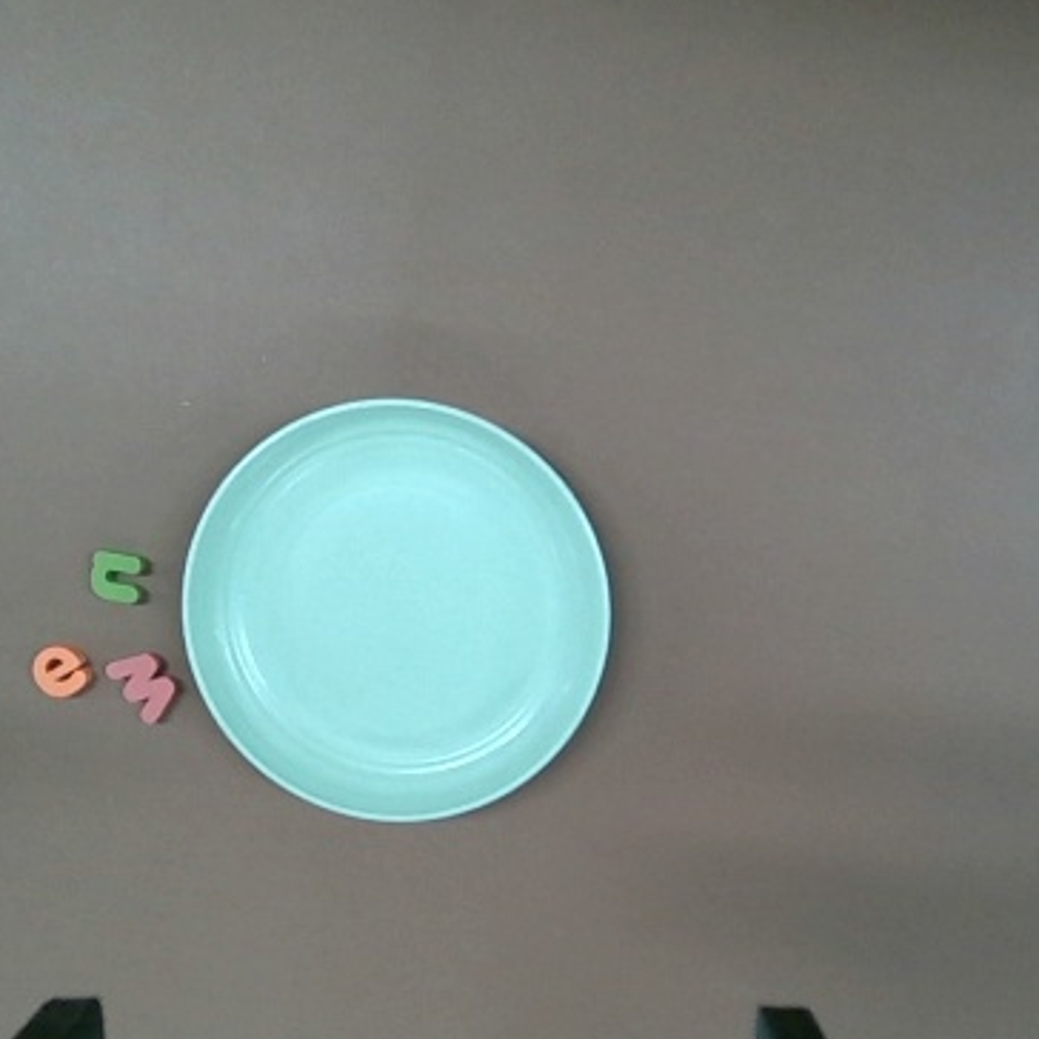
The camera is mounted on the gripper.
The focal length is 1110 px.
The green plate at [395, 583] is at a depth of 529mm.
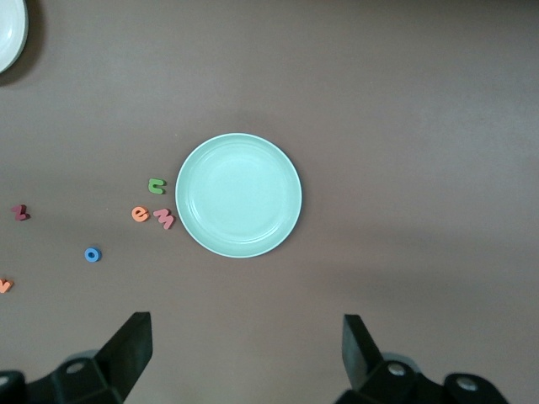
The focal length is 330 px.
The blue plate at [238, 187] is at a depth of 528mm.
